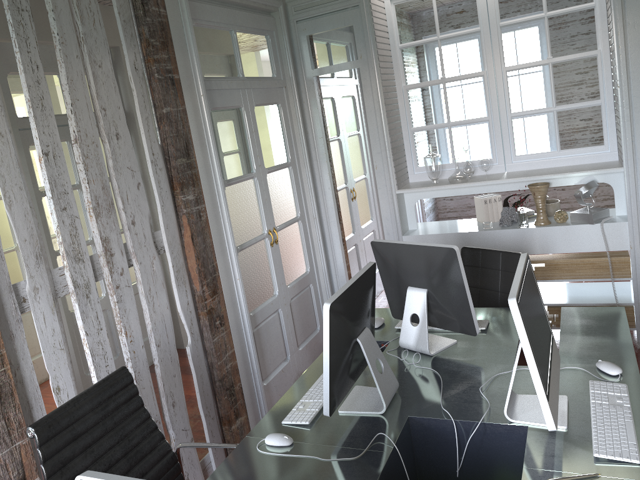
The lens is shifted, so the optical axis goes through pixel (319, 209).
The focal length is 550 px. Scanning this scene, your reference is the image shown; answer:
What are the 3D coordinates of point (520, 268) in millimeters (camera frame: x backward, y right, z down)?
(-1834, 666, 197)

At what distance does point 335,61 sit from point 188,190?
175 centimetres

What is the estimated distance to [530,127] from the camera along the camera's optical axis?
3.96m

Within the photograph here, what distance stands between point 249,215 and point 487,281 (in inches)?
59.7

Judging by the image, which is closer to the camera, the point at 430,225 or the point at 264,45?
the point at 264,45

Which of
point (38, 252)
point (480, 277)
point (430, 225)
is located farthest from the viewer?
point (430, 225)

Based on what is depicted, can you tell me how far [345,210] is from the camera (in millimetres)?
4998

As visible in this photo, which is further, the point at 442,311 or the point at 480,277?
the point at 480,277

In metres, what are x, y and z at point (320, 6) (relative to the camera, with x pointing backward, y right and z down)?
(-4.02, 0.01, -1.47)

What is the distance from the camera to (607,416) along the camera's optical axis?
174 centimetres

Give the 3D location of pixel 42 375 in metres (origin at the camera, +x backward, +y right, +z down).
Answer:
(-4.74, -2.37, 1.43)

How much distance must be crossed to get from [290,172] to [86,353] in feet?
6.95

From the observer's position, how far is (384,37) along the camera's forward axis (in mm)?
4113

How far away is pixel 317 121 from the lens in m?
4.23

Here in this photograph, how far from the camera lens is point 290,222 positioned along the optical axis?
13.2 ft

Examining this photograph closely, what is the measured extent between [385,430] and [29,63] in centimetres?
194

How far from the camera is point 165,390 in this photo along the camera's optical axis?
2.72 metres

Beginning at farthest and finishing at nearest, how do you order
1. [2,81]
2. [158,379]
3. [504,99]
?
1. [504,99]
2. [2,81]
3. [158,379]

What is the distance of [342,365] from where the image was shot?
1923mm

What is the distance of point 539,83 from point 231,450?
3.12m

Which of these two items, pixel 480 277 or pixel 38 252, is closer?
pixel 38 252

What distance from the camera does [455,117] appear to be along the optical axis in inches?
164

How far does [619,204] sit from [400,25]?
1996 millimetres
